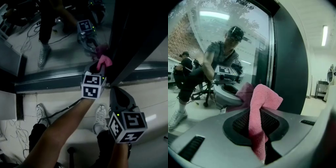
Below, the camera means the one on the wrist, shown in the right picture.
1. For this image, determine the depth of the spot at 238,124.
6.3 cm
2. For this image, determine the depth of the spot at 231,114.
6.7 cm
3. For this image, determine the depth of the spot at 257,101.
9.9 cm
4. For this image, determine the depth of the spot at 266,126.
7.4 cm
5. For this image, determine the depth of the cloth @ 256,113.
9.2 cm
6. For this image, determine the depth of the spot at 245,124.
8.0 cm
